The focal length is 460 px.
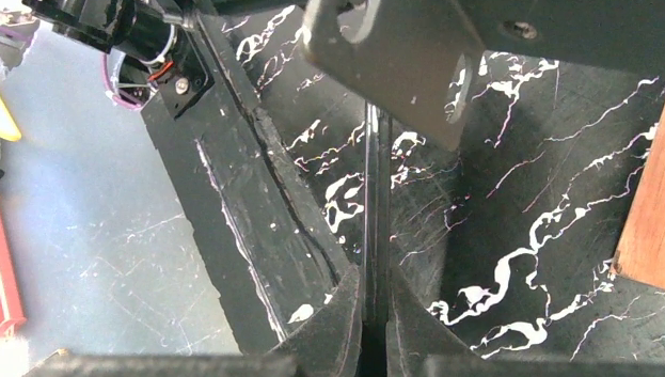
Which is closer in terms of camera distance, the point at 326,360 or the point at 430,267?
the point at 326,360

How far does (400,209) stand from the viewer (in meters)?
0.386

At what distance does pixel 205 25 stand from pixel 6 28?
0.442 metres

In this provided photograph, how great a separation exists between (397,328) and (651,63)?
0.063 m

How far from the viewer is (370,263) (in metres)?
0.105

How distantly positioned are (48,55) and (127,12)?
0.311 m

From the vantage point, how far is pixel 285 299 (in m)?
0.439

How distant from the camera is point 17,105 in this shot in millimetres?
789

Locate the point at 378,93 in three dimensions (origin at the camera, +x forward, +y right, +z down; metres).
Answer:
(0.057, 0.006, -0.011)

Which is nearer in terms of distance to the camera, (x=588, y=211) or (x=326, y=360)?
(x=326, y=360)

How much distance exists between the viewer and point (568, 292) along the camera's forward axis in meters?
0.302

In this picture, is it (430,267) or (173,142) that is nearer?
(430,267)

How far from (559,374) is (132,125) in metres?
0.643

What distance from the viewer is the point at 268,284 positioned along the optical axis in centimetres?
45.3

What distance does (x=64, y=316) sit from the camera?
634mm

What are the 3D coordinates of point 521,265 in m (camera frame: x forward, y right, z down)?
(0.323, 0.138, 0.056)

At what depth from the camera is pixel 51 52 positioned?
75.3cm
